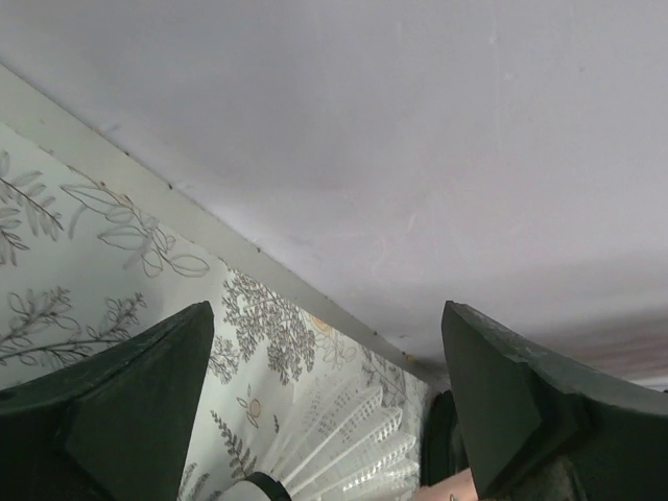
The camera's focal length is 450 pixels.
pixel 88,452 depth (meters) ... 0.072
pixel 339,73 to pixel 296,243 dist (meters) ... 0.115
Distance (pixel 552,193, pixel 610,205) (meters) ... 0.030
